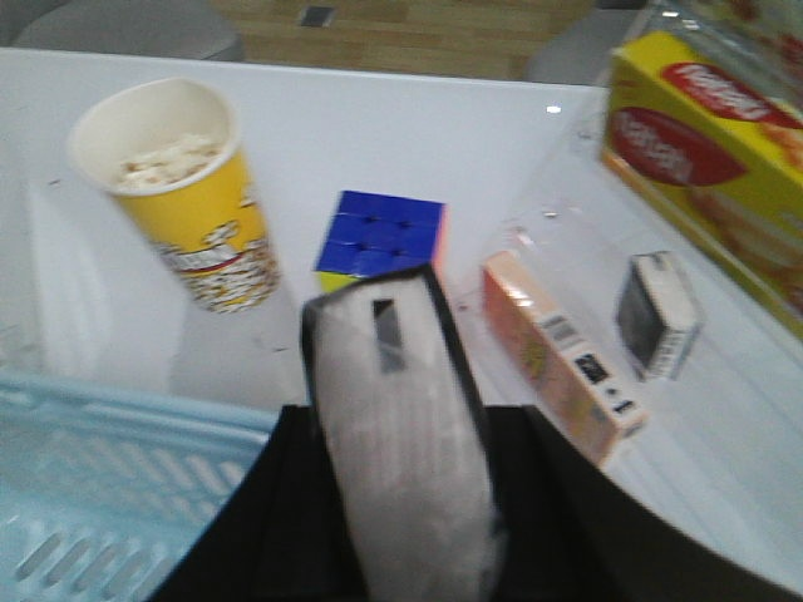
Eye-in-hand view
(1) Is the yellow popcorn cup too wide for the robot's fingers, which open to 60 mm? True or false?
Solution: True.
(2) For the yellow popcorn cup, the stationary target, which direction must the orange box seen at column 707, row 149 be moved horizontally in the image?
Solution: left
